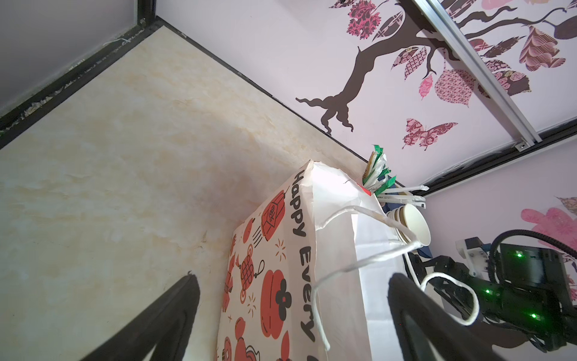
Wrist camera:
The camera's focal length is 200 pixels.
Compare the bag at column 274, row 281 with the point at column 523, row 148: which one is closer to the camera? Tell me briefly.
Closer: the bag at column 274, row 281
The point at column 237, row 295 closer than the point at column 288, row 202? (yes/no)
no
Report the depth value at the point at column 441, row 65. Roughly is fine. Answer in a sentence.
It's 23 inches away.
